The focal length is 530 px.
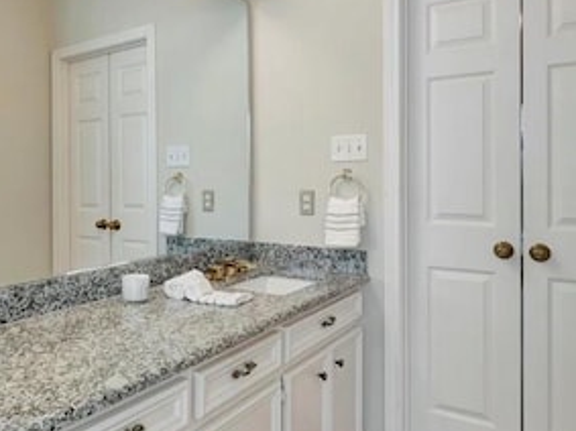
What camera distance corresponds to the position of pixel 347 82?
7.59ft

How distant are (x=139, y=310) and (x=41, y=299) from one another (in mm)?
299

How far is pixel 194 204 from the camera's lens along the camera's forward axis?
2.16m

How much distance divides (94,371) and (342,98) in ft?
5.35

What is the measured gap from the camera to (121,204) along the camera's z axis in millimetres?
1800

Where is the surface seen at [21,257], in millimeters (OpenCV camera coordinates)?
(-779, 124, 1418)

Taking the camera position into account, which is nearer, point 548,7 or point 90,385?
point 90,385

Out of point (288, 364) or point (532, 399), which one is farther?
point (532, 399)

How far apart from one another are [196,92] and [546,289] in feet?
4.90

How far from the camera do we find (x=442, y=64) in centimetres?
224

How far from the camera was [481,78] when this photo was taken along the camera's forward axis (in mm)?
2194

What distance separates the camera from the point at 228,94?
2.35m

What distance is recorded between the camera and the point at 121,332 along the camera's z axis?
1.36 meters

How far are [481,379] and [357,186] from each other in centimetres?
87

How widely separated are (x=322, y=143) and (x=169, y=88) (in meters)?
0.73

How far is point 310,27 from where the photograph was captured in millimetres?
2363

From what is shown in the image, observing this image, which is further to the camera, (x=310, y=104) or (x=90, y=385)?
(x=310, y=104)

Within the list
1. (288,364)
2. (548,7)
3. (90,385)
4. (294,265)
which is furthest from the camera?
(294,265)

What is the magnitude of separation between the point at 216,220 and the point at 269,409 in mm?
899

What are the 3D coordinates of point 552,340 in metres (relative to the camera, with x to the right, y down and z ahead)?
(0.90, 0.43, 2.18)

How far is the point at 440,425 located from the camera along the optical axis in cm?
237

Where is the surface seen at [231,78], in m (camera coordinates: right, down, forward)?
(-0.27, -0.63, 2.36)

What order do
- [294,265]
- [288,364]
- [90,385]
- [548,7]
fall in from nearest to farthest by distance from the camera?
[90,385] < [288,364] < [548,7] < [294,265]
